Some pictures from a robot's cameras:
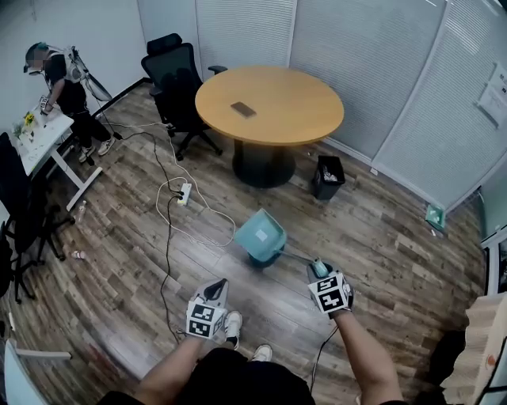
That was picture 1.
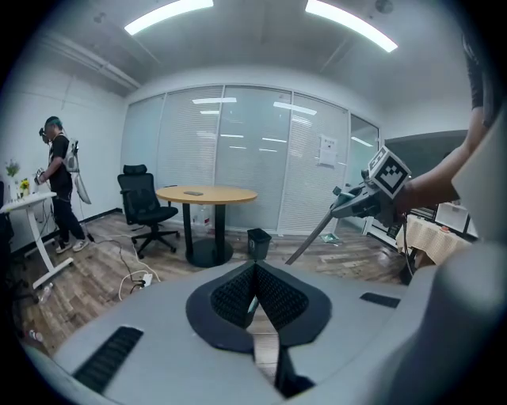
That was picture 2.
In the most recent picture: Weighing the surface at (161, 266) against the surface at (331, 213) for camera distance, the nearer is the surface at (331, 213).
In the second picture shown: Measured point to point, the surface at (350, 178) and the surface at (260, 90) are 243 centimetres apart.
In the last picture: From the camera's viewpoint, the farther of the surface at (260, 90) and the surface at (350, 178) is the surface at (350, 178).
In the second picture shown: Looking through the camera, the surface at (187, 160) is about 166 centimetres away.
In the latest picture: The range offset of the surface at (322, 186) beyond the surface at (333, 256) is 44 centimetres.
